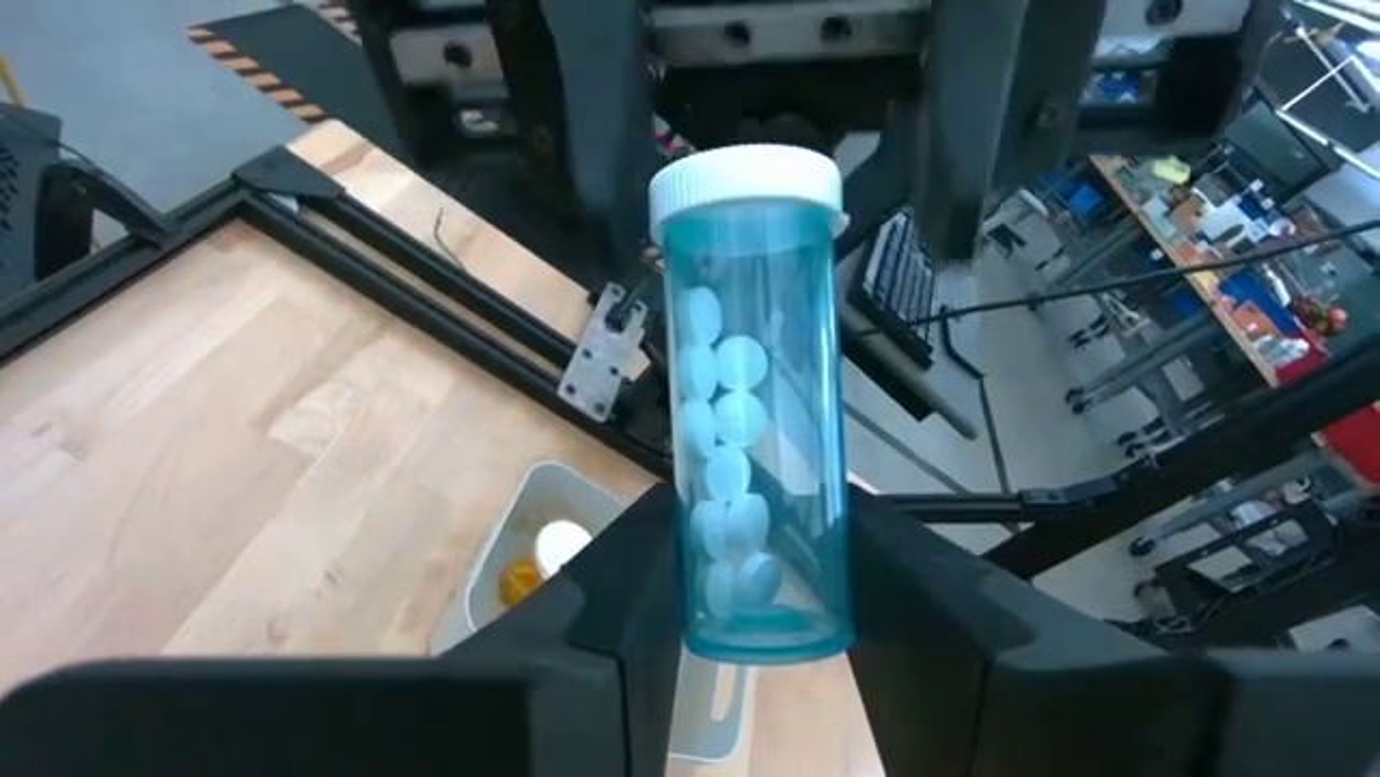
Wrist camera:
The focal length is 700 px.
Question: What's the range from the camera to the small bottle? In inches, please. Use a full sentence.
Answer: Measured from the camera, the small bottle is 3.5 in away.

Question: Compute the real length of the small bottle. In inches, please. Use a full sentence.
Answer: Taking its longest dimension, the small bottle measures about 2.5 in.

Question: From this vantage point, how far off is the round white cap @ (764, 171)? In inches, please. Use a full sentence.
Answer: The round white cap @ (764, 171) lies at roughly 3.4 in from the camera.

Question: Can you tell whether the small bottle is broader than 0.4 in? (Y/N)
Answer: Y

